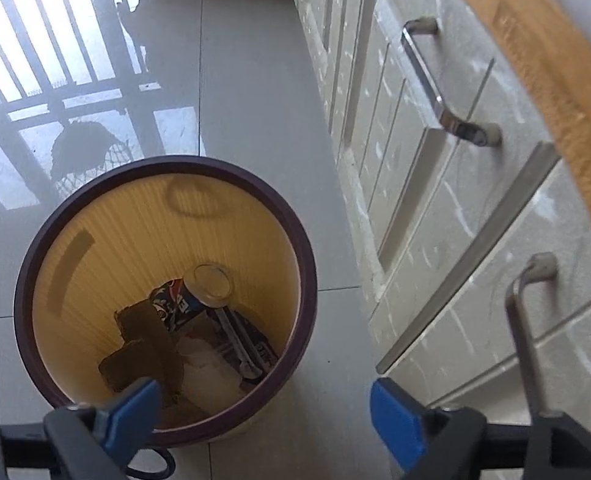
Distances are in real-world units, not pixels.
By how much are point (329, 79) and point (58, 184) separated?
1.569ft

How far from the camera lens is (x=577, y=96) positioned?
0.104 meters

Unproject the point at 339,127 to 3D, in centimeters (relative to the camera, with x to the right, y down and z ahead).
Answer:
(5.9, -14.8, 58.8)

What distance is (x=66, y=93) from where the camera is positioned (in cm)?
82.7

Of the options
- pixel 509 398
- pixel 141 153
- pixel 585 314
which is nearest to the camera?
pixel 585 314

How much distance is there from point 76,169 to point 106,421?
72.5cm

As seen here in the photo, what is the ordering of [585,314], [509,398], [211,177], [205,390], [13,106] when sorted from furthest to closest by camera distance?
1. [13,106]
2. [205,390]
3. [211,177]
4. [509,398]
5. [585,314]

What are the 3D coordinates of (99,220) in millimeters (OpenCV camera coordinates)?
(-184, -21, 403)

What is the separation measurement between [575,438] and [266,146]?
2.318 ft

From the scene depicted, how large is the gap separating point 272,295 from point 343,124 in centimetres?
23.9

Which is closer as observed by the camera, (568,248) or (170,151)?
(568,248)

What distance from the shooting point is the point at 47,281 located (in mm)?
357

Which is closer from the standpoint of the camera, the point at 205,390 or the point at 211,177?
the point at 211,177

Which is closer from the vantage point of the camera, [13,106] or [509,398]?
[509,398]

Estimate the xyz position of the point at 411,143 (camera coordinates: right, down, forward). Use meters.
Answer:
(0.086, -0.072, 0.328)

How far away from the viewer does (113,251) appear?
0.439 m

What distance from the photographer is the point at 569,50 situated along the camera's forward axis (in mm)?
99

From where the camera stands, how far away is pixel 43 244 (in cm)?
35.1

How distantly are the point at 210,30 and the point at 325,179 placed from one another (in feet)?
1.577

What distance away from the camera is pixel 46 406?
1.706 feet

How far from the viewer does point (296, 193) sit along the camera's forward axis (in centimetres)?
69.7

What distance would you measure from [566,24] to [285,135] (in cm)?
67.9

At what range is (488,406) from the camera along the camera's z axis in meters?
0.229
